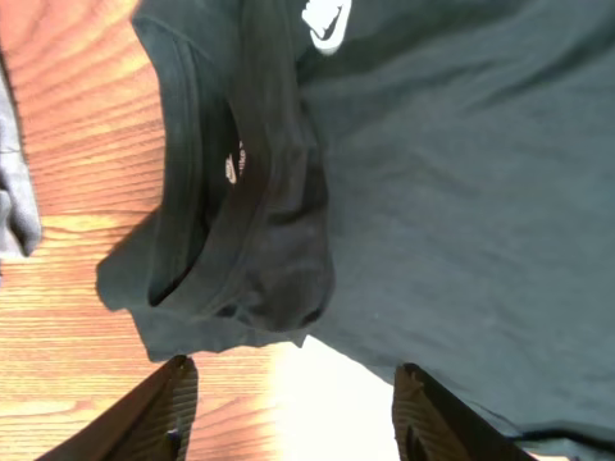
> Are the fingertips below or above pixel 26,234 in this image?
Below
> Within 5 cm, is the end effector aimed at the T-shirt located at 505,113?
No
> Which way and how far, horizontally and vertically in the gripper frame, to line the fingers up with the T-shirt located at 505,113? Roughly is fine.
11 cm right; 3 cm up
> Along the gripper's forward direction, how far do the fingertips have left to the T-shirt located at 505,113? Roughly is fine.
16 cm
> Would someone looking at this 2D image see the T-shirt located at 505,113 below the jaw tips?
No
